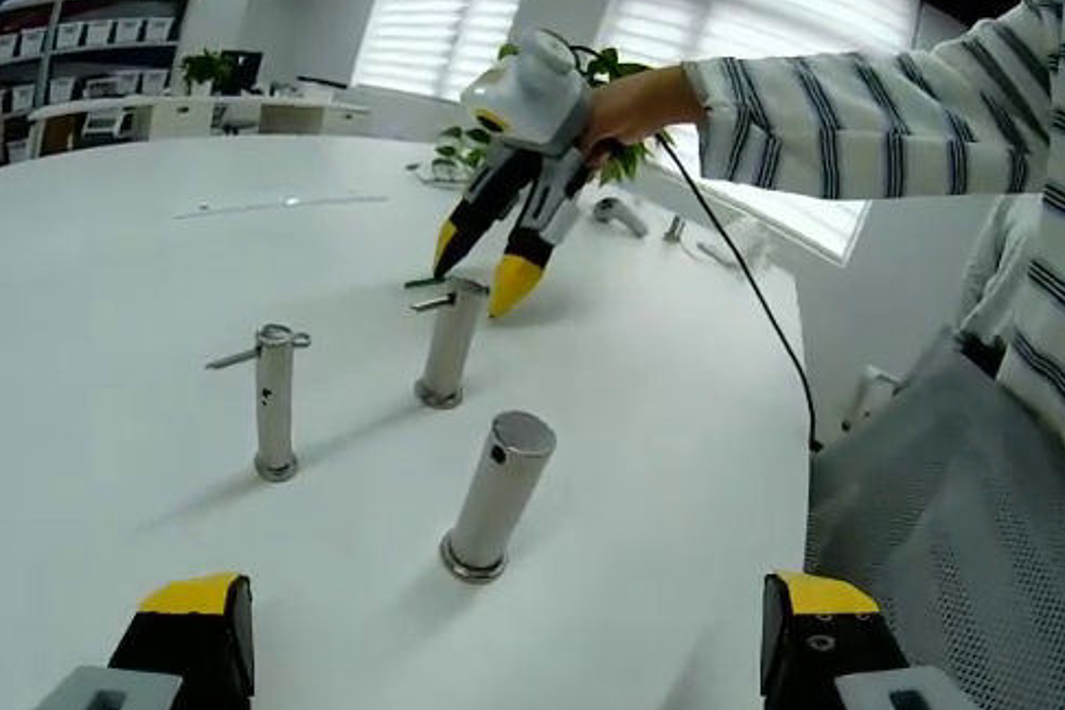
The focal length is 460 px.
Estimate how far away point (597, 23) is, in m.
2.108
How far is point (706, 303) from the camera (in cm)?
62.4
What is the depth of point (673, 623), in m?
0.162
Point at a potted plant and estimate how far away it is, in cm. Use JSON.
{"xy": [202, 69], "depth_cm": 205.3}
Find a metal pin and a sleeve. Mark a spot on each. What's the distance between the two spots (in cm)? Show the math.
Metal pin: pixel (520, 445), depth ≈ 13.1 cm
Sleeve: pixel (783, 108), depth ≈ 24.0 cm
Gap in the image plane ≈ 28.6 cm
Depth gap = 24.0 - 13.1 = 10.9 cm
Distance = sqrt(gap in the image plane^2 + depth gap^2) = sqrt(28.6^2 + 10.9^2) = 30.6 cm
